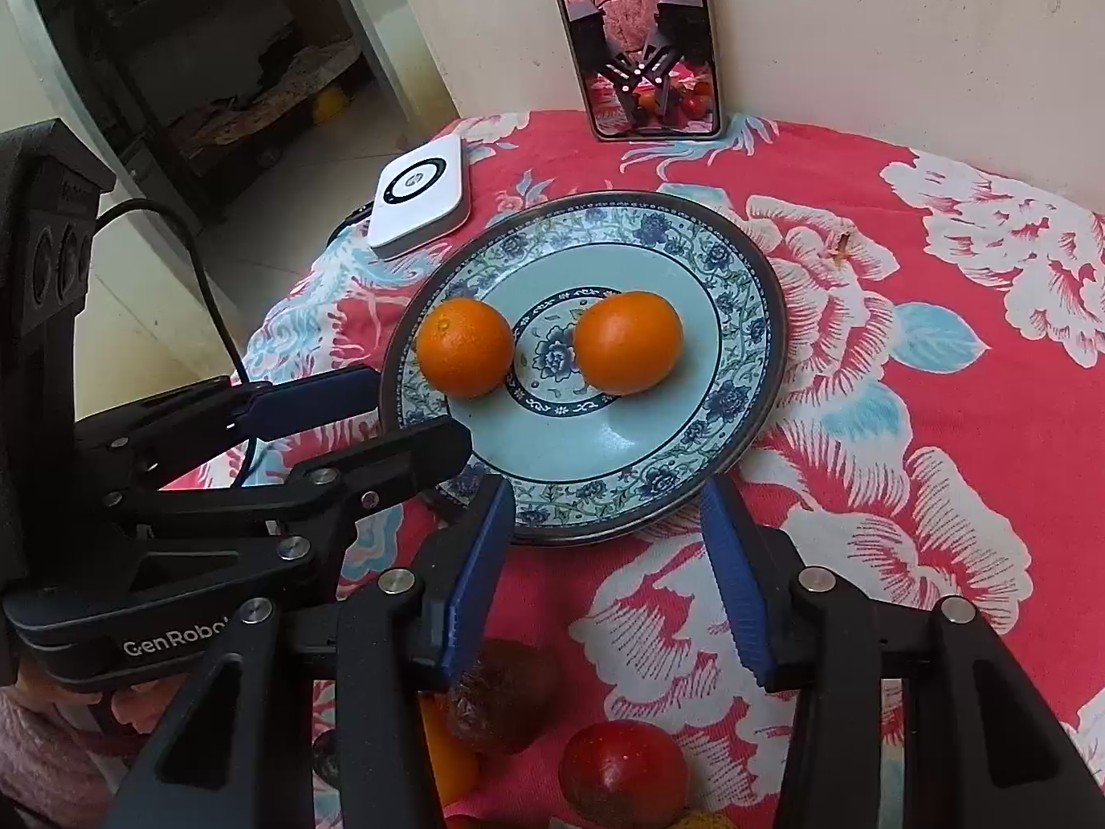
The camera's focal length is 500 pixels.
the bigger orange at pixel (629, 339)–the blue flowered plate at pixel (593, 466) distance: 41 millimeters
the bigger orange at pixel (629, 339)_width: 33 millimeters
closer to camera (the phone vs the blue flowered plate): The blue flowered plate
